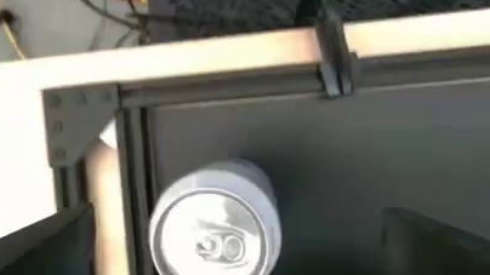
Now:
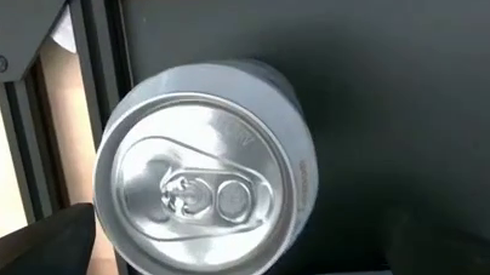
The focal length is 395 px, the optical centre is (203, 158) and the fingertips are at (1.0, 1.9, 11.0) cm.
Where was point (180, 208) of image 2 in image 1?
[201, 253]
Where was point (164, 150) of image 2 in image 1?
[193, 219]
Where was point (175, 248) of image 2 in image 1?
out of view
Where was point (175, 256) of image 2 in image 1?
out of view
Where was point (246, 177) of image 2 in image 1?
[240, 235]
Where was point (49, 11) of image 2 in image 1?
[100, 120]
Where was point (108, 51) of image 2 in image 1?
[140, 149]
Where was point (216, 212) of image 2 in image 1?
[222, 255]
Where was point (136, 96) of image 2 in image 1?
[178, 188]
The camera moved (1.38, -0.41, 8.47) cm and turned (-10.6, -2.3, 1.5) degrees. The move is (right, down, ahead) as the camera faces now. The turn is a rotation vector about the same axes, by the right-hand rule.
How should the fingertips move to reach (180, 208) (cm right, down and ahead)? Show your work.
In image 1: (201, 253)
Lens distortion: small
Corrected for the turn = (201, 253) rotated by (10.6, 2.3, -1.5) degrees = (218, 178)
Disparity in x = 218 - 180 = 38 px
Pixels from centre = 218 - 203 = 15 px
Depth = (focal length * move right - pixels from centre * move ahead) / disparity = (395 * 1.38 - 15 * 8.47) / 38 = (545.1 - 127.05) / 38 = 418.05 / 38 = 11.0 cm
Right of the camera = (x - centre x) * depth / focal length = (180 - 203) * 11.0 / 395 = -0.6 cm
Down from the camera = (y - centre y) * depth / focal length = (208 - 158) * 11.0 / 395 = 1.4 cm
Offset = (right, down, depth) - fingertips = (-0.6, 1.4, 11.0) - (1.0, 1.9, 11.0) = (-1.6, -0.5, 0.0) cm
Between the fingers? yes
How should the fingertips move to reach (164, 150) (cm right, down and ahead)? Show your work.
In image 1: (193, 219)
Lens distortion: small
Corrected for the turn = (193, 219) rotated by (10.6, 2.3, -1.5) degrees = (210, 145)
Disparity in x = 210 - 164 = 46 px
Pixels from centre = 210 - 203 = 7 px
Depth = (focal length * move right - pixels from centre * move ahead) / disparity = (395 * 1.38 - 7 * 8.47) / 46 = (545.1 - 59.29) / 46 = 485.81 / 46 = 10.6 cm
Right of the camera = (x - centre x) * depth / focal length = (164 - 203) * 10.6 / 395 = -1.0 cm
Down from the camera = (y - centre y) * depth / focal length = (150 - 158) * 10.6 / 395 = -0.2 cm
Offset = (right, down, depth) - fingertips = (-1.0, -0.2, 10.6) - (1.0, 1.9, 11.0) = (-2.0, -2.1, -0.4) cm
Between the fingers? no
